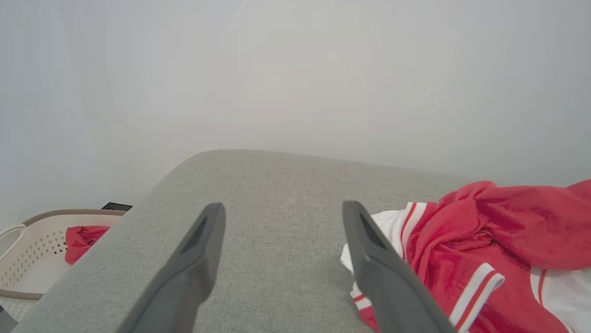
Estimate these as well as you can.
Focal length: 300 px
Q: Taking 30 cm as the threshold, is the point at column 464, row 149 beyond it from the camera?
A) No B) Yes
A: B
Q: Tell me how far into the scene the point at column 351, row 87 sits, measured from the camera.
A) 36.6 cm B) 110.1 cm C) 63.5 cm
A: C
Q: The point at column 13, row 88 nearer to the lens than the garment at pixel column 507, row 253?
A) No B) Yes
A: A
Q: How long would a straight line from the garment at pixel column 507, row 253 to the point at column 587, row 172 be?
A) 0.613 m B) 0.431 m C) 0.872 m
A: A
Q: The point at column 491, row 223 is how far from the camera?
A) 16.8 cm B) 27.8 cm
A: B
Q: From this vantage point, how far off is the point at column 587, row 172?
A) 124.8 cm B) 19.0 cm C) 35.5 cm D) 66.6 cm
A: D
